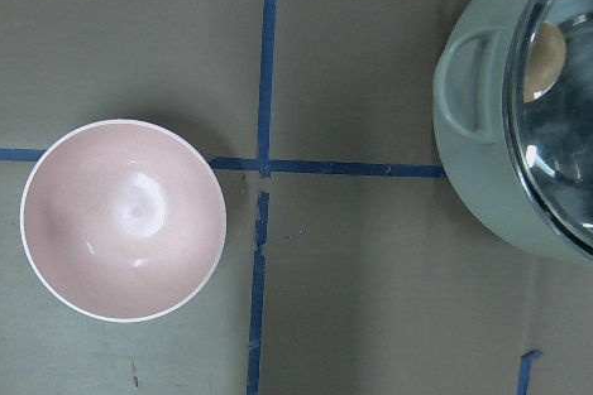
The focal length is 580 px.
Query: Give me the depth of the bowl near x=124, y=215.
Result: Around 48.7 centimeters.
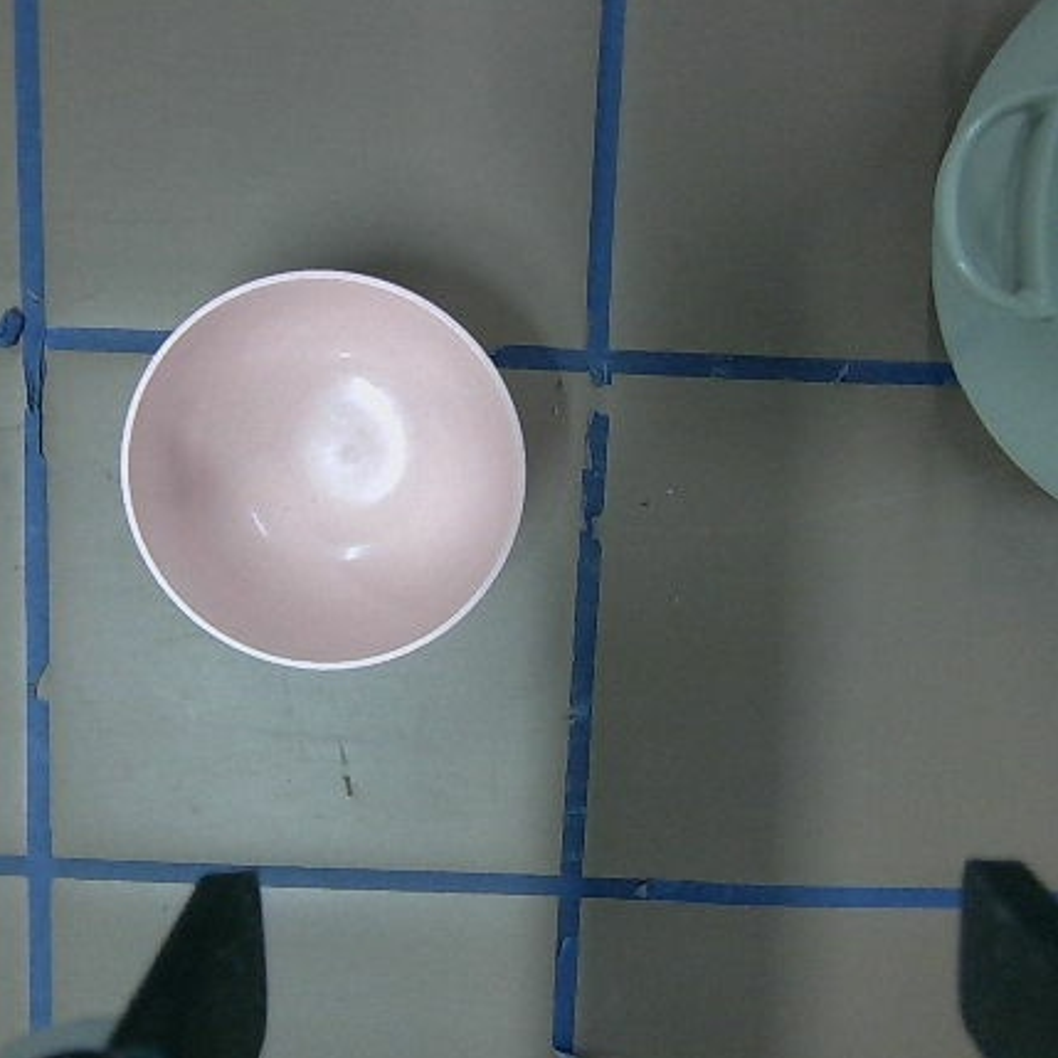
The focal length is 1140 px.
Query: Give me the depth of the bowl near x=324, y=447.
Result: Around 48.4 centimeters.
